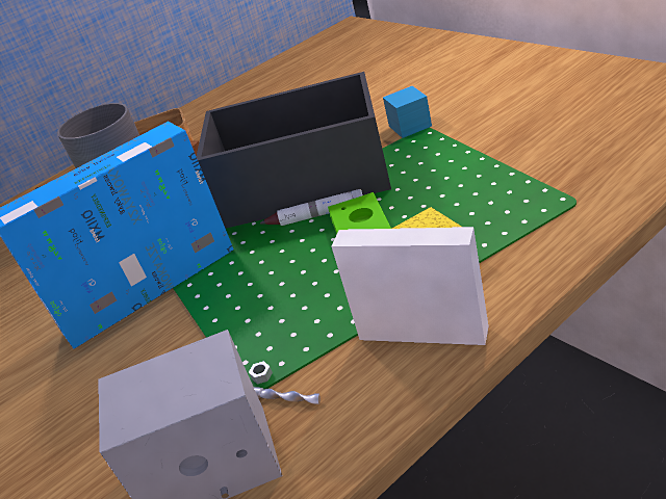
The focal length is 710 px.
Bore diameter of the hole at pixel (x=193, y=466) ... 20 mm
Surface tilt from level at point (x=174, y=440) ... 90 deg
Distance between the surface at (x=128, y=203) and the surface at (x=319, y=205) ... 202 mm
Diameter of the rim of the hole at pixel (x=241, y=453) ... 8 mm
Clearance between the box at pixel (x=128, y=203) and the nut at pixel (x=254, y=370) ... 174 mm
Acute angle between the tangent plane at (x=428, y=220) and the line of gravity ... 90 deg
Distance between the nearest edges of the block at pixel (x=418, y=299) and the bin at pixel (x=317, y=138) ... 205 mm
